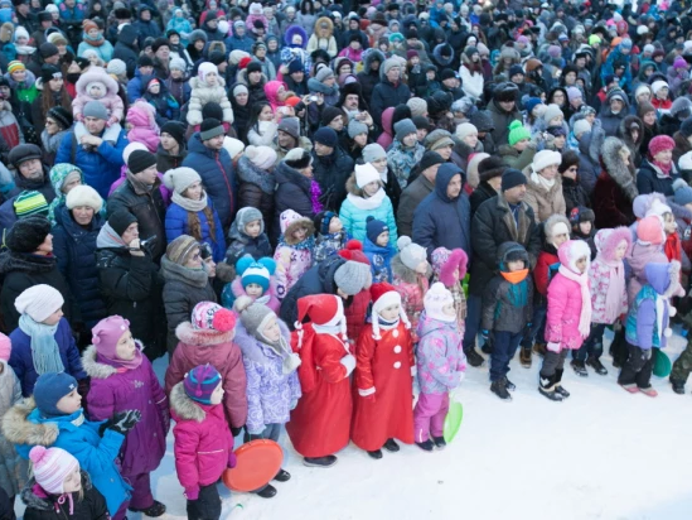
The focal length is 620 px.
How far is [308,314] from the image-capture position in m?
4.50

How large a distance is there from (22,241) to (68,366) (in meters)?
0.89

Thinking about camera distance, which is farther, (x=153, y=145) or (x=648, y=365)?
(x=153, y=145)

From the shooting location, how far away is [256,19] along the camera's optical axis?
12.5 meters

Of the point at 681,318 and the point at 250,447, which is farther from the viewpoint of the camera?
the point at 681,318

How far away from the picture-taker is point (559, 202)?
6291 mm

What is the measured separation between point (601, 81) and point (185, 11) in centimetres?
889

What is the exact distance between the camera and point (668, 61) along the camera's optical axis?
13867 millimetres

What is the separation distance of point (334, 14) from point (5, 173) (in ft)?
31.4

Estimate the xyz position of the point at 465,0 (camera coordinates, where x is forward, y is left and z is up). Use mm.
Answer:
(17082, -3297, 7134)

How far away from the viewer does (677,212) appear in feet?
21.1

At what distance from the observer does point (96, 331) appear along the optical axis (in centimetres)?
365

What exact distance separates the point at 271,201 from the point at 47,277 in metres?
2.48

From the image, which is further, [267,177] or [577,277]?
[267,177]

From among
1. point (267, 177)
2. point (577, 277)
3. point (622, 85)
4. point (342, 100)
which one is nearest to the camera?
point (577, 277)

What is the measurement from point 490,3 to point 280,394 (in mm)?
15771

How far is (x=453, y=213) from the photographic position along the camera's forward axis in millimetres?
5689

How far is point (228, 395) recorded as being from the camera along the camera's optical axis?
157 inches

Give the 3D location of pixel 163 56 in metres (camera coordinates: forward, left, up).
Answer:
(9.25, 2.73, 3.04)

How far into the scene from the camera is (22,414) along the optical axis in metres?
3.29

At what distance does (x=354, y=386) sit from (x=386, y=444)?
0.56 metres

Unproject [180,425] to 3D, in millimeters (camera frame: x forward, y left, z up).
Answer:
(3675, 979, -983)

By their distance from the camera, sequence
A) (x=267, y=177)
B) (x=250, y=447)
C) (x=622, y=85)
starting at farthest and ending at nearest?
(x=622, y=85)
(x=267, y=177)
(x=250, y=447)
